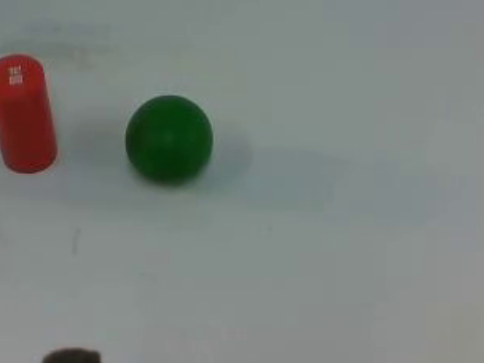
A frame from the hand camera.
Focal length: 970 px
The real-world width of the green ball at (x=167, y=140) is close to 4.3 cm.
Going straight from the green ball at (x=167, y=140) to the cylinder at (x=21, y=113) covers 7.1 cm.
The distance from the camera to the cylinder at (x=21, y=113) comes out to 46.0 cm.
